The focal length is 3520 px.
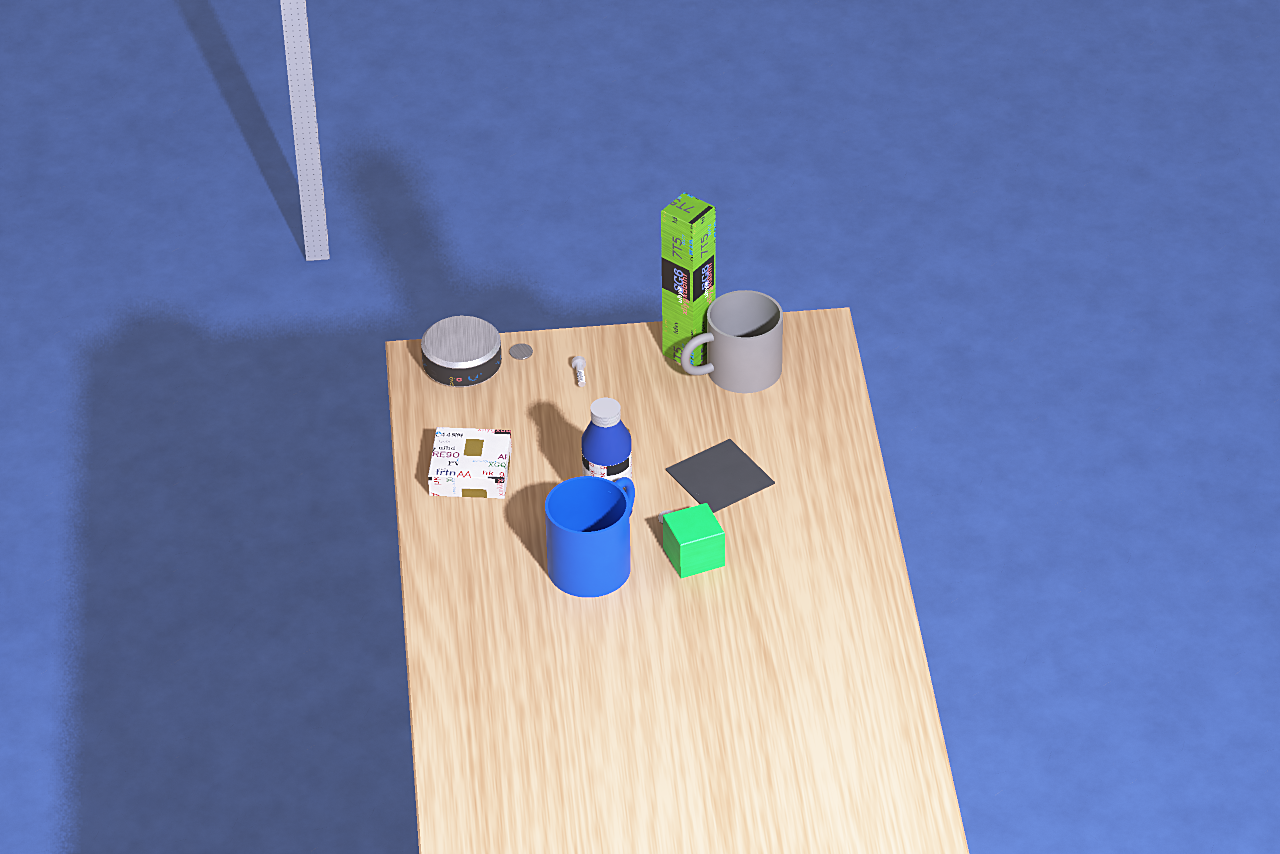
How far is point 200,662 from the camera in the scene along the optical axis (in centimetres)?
467.7

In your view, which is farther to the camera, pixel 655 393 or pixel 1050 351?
pixel 1050 351

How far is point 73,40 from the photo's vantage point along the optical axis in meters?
5.727

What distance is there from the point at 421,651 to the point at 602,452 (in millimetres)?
271

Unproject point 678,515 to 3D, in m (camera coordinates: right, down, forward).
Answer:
(0.039, 0.089, 3.531)

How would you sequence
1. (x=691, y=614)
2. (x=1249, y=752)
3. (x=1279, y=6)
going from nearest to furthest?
(x=691, y=614) < (x=1249, y=752) < (x=1279, y=6)

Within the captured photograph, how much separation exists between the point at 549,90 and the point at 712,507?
210.8 centimetres

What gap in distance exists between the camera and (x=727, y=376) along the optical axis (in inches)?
146.81

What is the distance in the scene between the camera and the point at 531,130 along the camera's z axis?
18.146 feet

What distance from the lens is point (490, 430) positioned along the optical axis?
12.000 feet

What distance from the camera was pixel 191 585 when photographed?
15.702ft

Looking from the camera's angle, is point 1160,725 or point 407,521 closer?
point 407,521

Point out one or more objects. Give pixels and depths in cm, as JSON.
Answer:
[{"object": "box", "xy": [470, 462], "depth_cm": 362.2}]

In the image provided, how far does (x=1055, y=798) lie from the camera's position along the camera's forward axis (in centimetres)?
447.8

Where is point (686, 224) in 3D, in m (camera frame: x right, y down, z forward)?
(0.048, -0.209, 3.639)

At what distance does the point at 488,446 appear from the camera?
3.639 meters

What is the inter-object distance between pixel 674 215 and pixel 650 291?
62.53 inches

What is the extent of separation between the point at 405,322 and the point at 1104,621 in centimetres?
115.6
